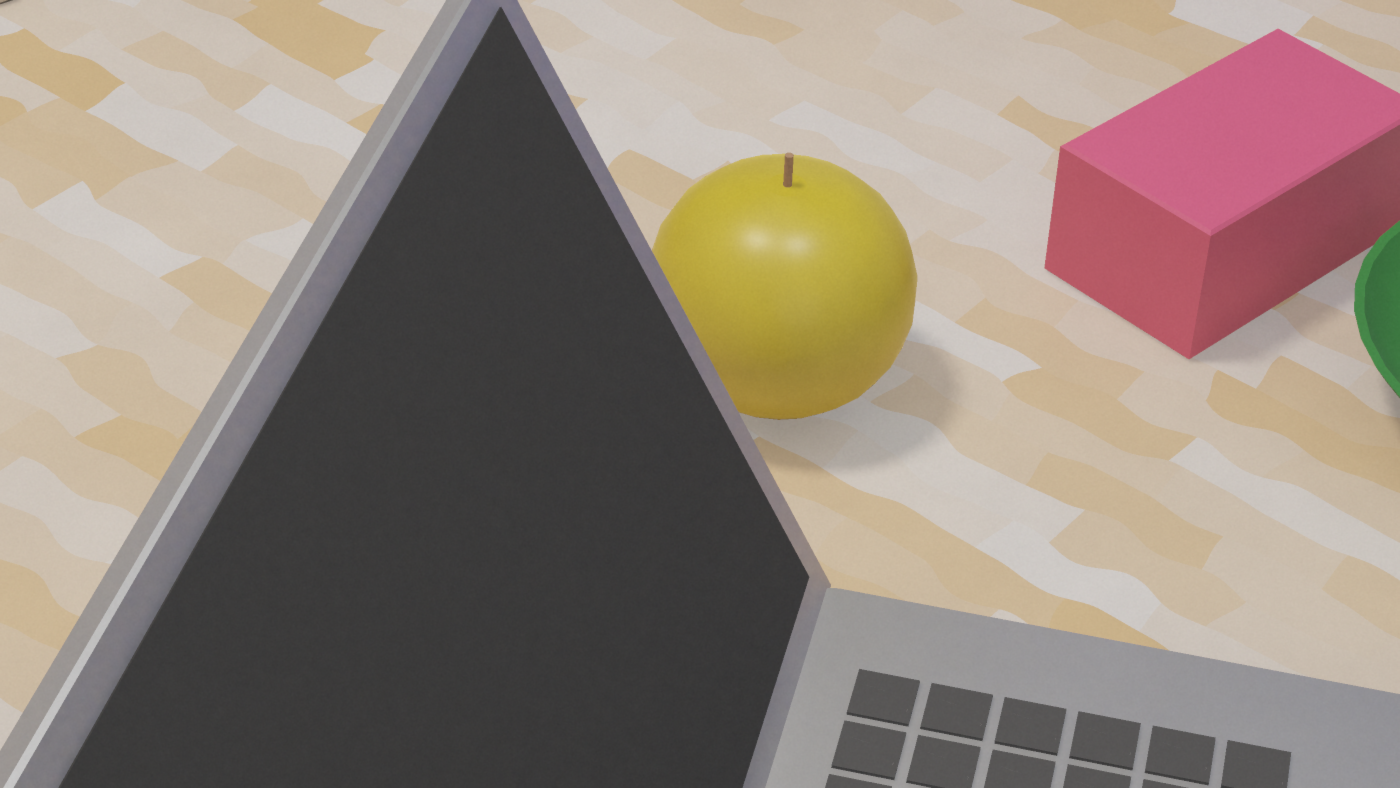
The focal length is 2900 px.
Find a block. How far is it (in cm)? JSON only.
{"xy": [1227, 191], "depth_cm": 85.6}
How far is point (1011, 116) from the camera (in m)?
0.969
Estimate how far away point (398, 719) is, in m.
0.577
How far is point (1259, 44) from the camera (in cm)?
91.8
